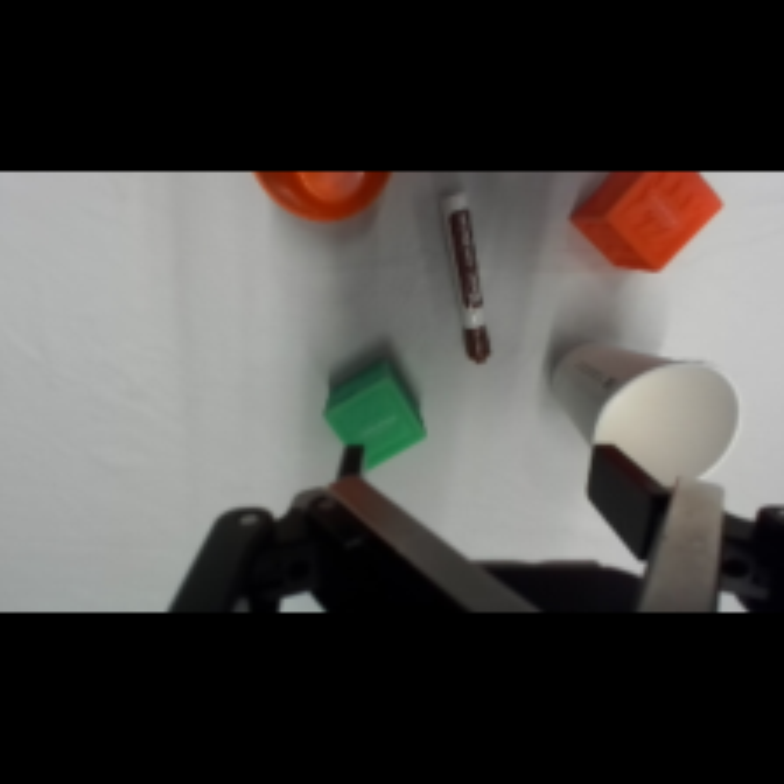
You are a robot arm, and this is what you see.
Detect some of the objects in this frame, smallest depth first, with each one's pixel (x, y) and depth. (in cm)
- orange block: [635, 218]; 26.6 cm
- white paper cup: [673, 418]; 29.0 cm
- brown marker: [456, 208]; 29.1 cm
- green block: [376, 411]; 30.4 cm

